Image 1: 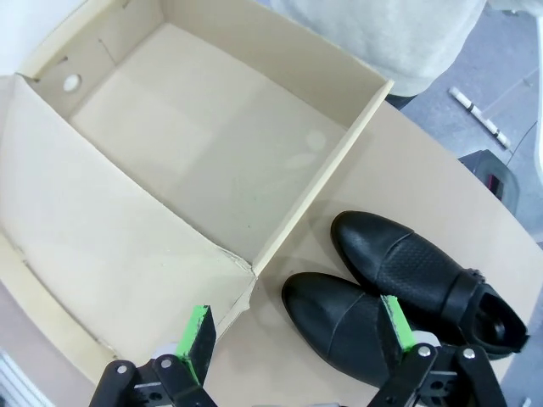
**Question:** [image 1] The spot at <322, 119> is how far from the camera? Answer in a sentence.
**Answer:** The camera sees the spot at <322, 119> at a depth of 13.3in.

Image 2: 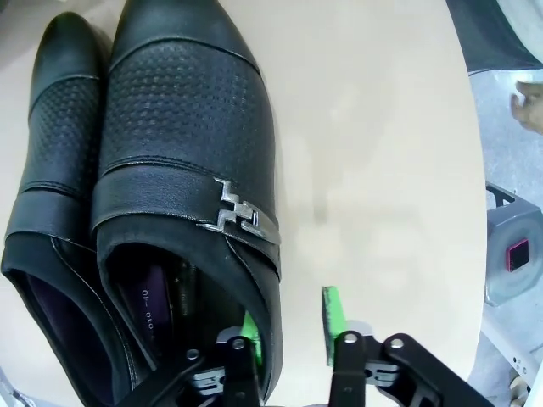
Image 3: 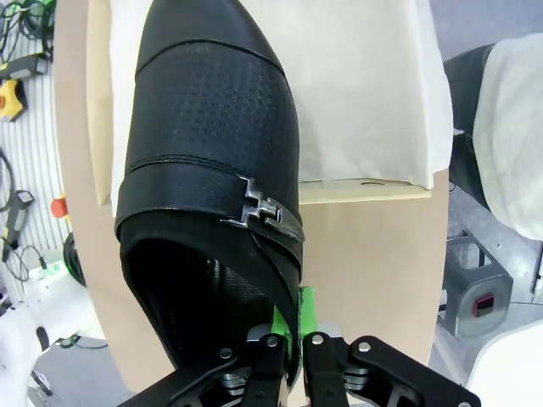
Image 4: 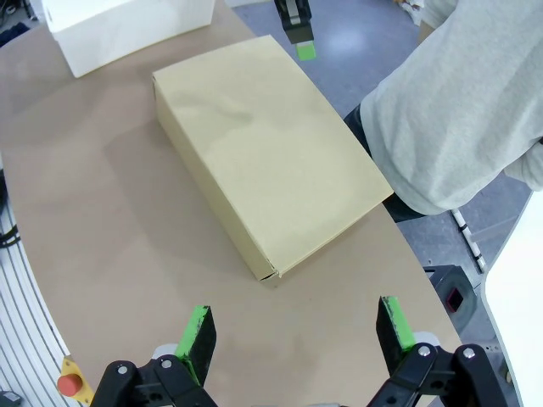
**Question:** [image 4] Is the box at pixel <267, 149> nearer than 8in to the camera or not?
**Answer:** no

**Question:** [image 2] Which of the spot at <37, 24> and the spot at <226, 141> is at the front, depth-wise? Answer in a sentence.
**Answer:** Comparing the spot at <37, 24> with the spot at <226, 141>, the nearer to the camera is the spot at <226, 141>.

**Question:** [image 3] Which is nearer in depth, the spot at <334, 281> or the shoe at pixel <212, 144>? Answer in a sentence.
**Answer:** Of the shoe at pixel <212, 144> and the spot at <334, 281>, the one nearer the lens is the shoe at pixel <212, 144>.

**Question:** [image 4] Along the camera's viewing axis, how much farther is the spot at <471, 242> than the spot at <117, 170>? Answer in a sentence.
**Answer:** The depth of the spot at <471, 242> exceeds that of the spot at <117, 170> by 42.1in.

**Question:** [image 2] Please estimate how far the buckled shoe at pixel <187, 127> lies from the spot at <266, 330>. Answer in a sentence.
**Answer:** A straight line from the buckled shoe at pixel <187, 127> to the spot at <266, 330> would be 3.6in long.

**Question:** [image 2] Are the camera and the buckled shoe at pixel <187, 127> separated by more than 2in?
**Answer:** yes

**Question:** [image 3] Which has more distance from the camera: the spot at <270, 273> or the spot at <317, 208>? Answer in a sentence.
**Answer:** Of the pair the spot at <317, 208> and the spot at <270, 273>, the one farther out is the spot at <317, 208>.

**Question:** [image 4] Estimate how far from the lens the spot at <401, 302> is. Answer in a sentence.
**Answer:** The camera is separated from the spot at <401, 302> by 18.1in.

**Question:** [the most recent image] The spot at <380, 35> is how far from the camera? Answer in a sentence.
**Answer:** The spot at <380, 35> sits 79.6in from the camera.

